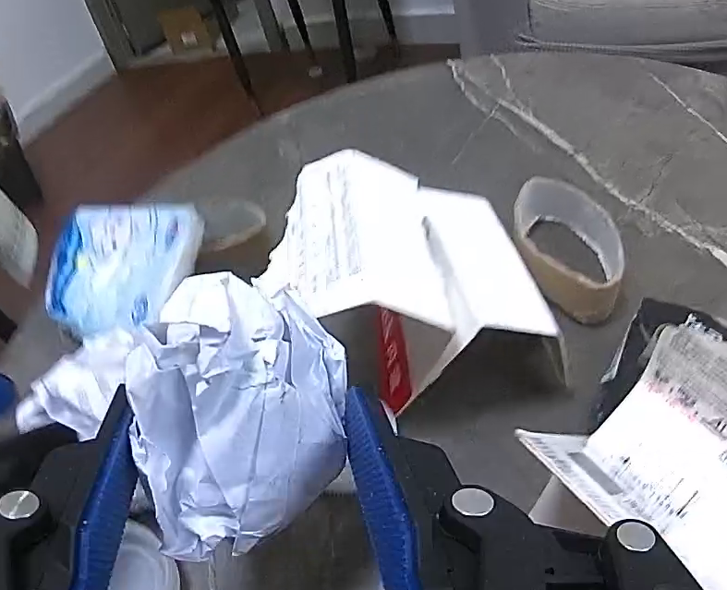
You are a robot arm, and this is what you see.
Q1. is the camera less than 170 mm away from the table near [708, 198]
1. Yes
2. No
A1. 2

Q2. Camera-to-point [137, 435] range?
1. 64 mm
2. 97 mm
A2. 2

Q3. What distance separates point [91, 46] from the camera?
1. 3956 mm
2. 2030 mm
A3. 2

Q4. Could you estimate how far point [150, 109] is from the camera?
1. 3351 mm
2. 1728 mm
A4. 2

Q5. Could you estimate how much farther point [160, 563] is from the camera than point [502, 526]?
1. 47 mm
2. 69 mm
A5. 2

Q6. the depth at point [245, 26]?
1. 295 mm
2. 1101 mm
3. 570 mm
4. 2128 mm
A6. 4

